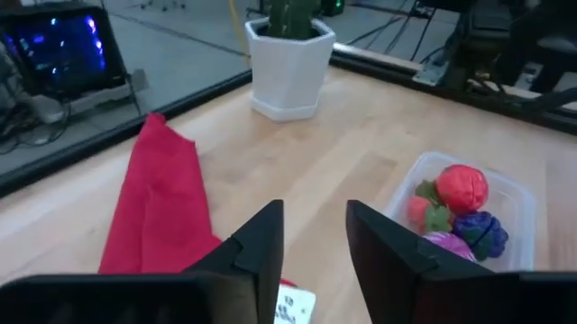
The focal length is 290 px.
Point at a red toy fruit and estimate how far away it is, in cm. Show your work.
Position in the image: (462, 184)
Endpoints: (446, 204), (479, 171)
Apparent size = √((479 - 446)² + (204 - 171)²) = 47 px
True size ≈ 4.9 cm
Distance from the camera = focal length × true size / apparent size = 290 × 4.9 / 47 = 30.2 cm
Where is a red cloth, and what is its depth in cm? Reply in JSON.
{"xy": [160, 238], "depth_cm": 28.4}
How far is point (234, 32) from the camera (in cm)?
391.8
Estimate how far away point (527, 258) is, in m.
0.25
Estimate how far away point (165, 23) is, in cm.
406.7
